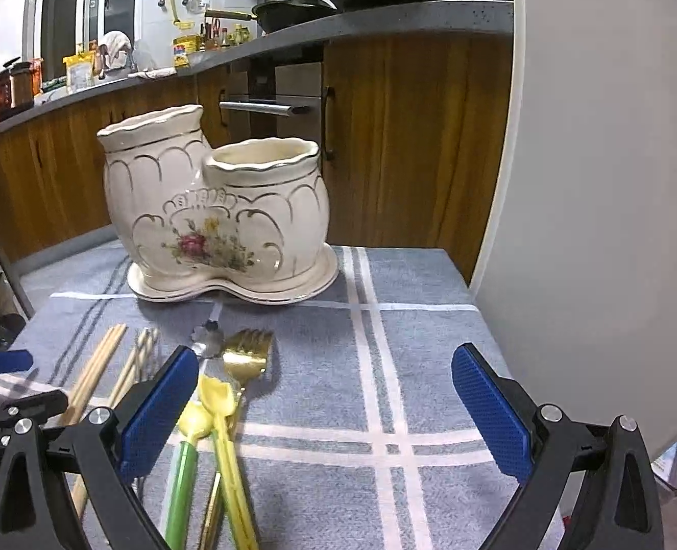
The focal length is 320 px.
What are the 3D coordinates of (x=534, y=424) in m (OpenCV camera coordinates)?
(0.052, 0.040, 0.065)

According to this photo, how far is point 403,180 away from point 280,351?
364mm

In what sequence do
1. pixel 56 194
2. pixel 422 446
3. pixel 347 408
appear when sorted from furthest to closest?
pixel 56 194 → pixel 347 408 → pixel 422 446

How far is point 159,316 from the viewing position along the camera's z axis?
0.23 metres

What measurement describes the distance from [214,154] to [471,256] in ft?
1.19

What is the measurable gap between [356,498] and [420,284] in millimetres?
191

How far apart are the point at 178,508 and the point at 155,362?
0.361ft

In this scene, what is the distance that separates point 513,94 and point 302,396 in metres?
0.28

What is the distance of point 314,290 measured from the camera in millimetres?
233

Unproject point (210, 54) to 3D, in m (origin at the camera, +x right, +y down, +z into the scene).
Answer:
(-0.654, -1.139, 1.236)

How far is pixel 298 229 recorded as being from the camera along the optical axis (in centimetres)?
20.1

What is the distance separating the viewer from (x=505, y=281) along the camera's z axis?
0.879 ft

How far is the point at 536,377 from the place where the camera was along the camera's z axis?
231 millimetres

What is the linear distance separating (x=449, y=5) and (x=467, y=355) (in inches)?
15.54

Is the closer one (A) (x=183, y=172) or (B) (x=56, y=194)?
(A) (x=183, y=172)

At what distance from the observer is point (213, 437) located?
14.0 centimetres

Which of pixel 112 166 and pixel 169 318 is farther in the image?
pixel 169 318

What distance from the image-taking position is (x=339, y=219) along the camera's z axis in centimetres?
66.0

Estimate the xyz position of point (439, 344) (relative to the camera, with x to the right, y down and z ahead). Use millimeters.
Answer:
(75, 51, 221)

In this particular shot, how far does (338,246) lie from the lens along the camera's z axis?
1.043 ft

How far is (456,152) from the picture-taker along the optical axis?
38.0 centimetres

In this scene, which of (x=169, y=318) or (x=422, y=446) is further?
(x=169, y=318)

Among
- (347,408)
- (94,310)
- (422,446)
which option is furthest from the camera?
(94,310)
